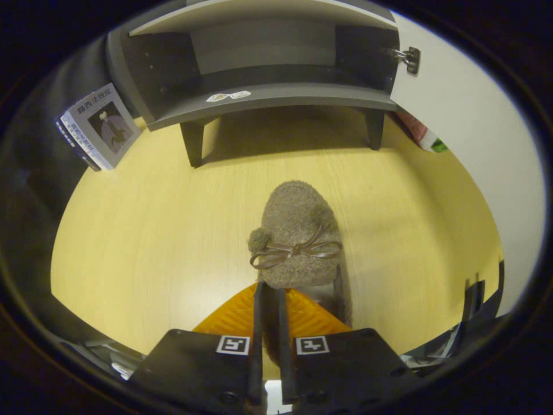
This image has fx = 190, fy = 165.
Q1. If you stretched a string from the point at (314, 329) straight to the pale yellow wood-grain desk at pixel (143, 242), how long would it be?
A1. Roughly 26.6 centimeters.

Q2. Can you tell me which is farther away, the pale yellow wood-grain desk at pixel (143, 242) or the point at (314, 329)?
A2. Probably the pale yellow wood-grain desk at pixel (143, 242).

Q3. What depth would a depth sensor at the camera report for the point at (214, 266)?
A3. Estimated at 21.1 centimeters.

